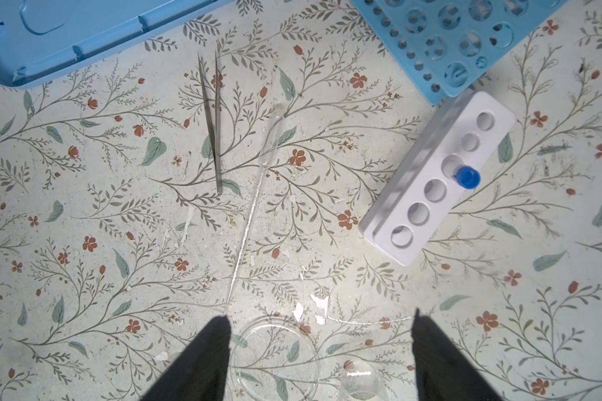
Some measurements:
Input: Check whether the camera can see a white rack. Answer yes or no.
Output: yes
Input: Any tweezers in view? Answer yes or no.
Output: yes
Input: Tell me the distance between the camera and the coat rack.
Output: I can't find the coat rack in this picture.
